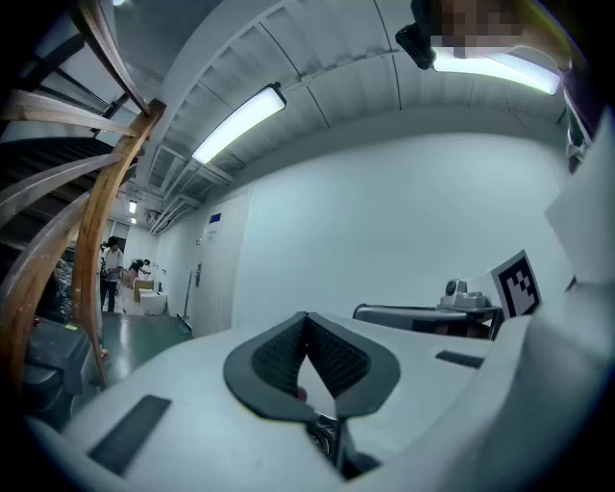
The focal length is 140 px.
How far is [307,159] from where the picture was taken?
126.3cm

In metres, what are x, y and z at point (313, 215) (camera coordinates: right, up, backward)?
(0.057, 0.214, -1.080)

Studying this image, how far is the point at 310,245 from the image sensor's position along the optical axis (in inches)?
40.69

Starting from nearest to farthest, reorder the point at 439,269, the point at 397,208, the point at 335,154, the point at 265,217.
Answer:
the point at 439,269
the point at 397,208
the point at 335,154
the point at 265,217

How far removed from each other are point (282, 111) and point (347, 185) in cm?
100.6

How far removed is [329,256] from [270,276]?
51.3 cm

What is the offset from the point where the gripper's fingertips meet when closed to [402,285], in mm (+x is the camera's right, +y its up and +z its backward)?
(526, -181, -594)

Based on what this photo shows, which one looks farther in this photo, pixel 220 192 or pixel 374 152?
pixel 220 192

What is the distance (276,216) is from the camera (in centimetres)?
126.4

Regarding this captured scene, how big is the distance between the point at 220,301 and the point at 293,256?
104.0cm

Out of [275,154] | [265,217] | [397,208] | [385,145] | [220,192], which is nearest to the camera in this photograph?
[397,208]

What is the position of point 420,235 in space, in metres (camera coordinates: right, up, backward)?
(0.659, 0.046, -0.709)

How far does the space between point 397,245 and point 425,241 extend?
165 mm

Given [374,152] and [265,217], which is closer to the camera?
[374,152]

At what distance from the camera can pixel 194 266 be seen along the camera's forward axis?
1.90m

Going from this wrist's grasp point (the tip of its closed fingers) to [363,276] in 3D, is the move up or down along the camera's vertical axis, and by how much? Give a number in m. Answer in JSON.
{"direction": "down", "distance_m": 0.140}

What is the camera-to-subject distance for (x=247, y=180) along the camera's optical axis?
5.506 ft

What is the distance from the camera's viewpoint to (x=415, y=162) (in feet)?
2.58

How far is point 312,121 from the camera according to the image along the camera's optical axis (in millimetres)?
1211

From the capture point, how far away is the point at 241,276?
4.276 feet

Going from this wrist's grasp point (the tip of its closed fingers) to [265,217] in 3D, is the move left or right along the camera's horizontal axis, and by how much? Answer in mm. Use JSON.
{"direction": "left", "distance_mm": 391}

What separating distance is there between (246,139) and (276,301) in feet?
5.82

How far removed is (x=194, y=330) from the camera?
1587 millimetres

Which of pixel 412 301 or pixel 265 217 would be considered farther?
pixel 265 217

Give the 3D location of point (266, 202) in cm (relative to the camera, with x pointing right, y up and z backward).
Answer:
(-39.1, 41.3, -137.6)

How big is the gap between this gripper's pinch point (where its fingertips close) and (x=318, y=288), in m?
0.86

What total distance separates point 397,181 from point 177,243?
3.98 meters
